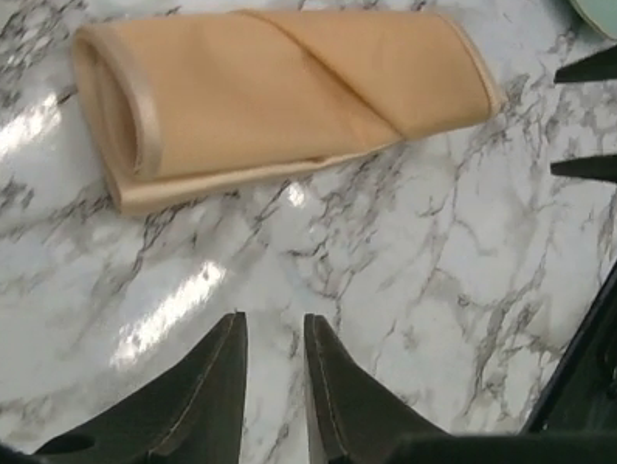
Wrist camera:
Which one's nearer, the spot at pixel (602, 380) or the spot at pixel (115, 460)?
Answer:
Going with the spot at pixel (115, 460).
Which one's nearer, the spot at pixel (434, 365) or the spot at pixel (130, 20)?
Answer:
Going with the spot at pixel (130, 20).
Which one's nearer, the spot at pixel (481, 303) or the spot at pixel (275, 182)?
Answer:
Going with the spot at pixel (275, 182).
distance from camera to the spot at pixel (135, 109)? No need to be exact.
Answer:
Close to 24 cm.
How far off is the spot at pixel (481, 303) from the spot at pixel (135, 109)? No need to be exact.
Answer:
About 30 cm, straight-line.
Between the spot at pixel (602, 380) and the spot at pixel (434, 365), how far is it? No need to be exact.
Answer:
roughly 23 cm
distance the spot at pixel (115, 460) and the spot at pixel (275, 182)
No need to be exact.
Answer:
I get 28 cm.
